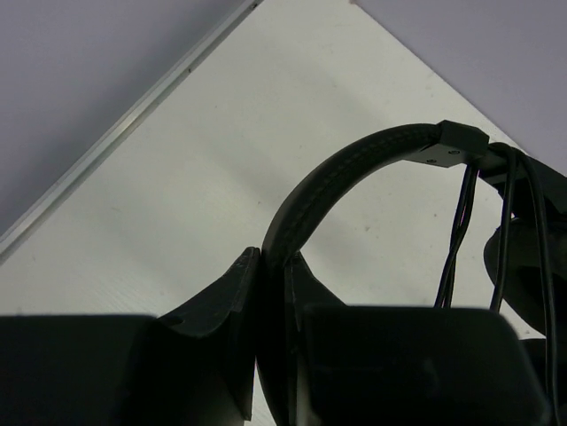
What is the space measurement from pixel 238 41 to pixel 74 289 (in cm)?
37.8

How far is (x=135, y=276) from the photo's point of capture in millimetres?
414

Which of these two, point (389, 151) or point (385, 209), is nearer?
point (389, 151)

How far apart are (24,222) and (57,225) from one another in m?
0.04

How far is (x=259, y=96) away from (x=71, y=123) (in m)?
0.23

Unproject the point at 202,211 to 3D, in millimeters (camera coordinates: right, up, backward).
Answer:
(-104, 7, -433)

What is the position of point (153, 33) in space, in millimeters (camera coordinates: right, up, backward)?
(-157, 218, -407)

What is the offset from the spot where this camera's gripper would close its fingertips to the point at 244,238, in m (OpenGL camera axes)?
(-0.047, -0.009, -0.285)

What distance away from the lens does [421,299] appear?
45.1cm

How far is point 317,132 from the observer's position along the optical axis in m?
0.46

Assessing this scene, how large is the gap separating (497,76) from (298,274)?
466 mm

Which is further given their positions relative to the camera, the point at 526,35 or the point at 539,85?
the point at 539,85

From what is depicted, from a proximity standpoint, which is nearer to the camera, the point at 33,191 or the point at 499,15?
the point at 499,15

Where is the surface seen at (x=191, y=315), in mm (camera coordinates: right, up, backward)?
(-21, -22, -78)

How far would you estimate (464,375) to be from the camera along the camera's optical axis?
0.101ft

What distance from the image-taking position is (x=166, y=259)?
42.1cm

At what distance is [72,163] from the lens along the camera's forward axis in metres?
0.43

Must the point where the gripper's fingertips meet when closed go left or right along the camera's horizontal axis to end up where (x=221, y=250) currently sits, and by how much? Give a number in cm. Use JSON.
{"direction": "left", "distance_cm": 7.5}

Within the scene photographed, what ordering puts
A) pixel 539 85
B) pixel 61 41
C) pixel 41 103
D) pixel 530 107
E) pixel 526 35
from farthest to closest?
pixel 530 107
pixel 539 85
pixel 526 35
pixel 41 103
pixel 61 41

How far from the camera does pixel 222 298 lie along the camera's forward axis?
9.1cm

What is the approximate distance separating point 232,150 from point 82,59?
185 mm

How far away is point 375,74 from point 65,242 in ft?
1.50

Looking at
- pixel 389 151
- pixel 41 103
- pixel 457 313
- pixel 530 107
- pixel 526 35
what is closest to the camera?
pixel 457 313

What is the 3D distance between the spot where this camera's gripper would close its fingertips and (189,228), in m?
0.30

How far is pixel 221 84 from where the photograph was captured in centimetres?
45.6

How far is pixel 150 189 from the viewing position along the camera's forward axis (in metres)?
0.43

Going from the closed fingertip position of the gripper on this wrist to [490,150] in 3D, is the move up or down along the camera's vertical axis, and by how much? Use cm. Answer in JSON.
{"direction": "up", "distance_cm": 4.5}
